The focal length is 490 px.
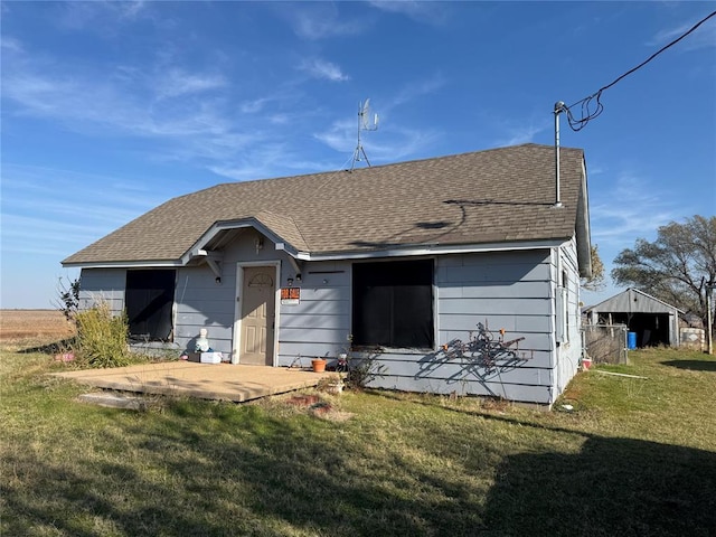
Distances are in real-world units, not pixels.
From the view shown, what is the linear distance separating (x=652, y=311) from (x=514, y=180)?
20488 mm

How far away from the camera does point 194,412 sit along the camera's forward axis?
6.33 metres

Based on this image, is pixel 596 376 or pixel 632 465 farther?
pixel 596 376

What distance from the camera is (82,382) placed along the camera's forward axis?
7547 mm

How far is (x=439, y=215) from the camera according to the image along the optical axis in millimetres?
9469

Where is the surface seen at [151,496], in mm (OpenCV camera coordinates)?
(-1614, 1780, 3797)

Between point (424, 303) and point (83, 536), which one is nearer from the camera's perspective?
point (83, 536)

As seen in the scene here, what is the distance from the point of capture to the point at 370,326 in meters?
8.96

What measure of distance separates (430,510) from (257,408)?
11.4 ft

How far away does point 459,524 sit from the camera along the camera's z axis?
11.3 ft

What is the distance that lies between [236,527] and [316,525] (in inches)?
21.2

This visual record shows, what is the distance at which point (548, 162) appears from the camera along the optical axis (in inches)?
416

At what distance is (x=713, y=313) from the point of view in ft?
123

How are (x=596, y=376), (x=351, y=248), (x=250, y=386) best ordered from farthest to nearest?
(x=596, y=376), (x=351, y=248), (x=250, y=386)

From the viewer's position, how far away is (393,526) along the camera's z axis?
133 inches

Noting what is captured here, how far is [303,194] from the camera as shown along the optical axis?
13258 mm

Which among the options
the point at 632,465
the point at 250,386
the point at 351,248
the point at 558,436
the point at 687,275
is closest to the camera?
the point at 632,465

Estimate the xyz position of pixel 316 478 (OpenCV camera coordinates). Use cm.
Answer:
(-37, 186, 431)

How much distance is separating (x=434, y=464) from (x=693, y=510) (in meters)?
2.10

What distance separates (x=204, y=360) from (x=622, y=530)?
875cm

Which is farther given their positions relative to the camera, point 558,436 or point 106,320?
point 106,320

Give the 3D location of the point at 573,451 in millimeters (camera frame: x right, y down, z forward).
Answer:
(2403, 2041, 5418)

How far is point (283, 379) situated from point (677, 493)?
554cm
